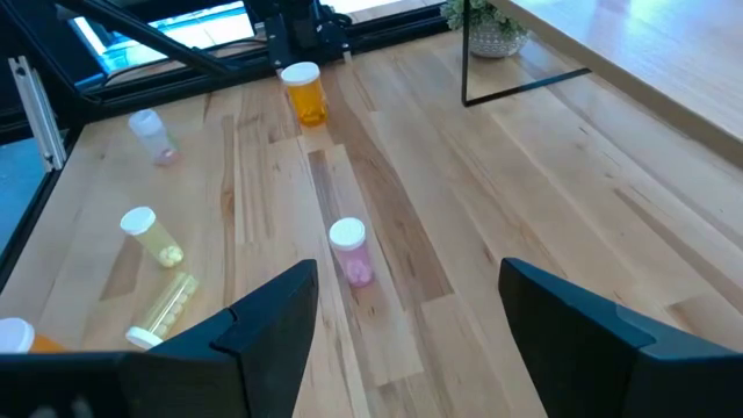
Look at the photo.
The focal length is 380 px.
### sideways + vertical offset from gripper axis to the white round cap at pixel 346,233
3 centimeters left, then 6 centimeters down.

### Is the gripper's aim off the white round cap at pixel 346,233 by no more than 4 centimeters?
Nope.

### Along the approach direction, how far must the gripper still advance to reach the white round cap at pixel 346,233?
Approx. 16 centimeters.

